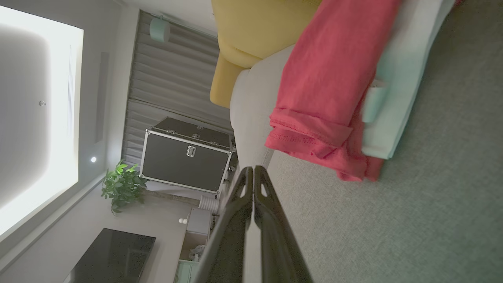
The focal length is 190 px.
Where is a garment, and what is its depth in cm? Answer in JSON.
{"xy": [334, 90], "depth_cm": 14.6}
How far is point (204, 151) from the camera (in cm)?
269.7
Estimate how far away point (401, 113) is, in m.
0.134
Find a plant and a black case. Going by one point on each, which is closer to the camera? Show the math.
Plant: at (122, 184), depth: about 296.8 cm
Black case: at (184, 155), depth: about 267.7 cm
Comparison: 267.7 < 296.8
Closer to the camera: black case
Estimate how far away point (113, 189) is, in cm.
295.8
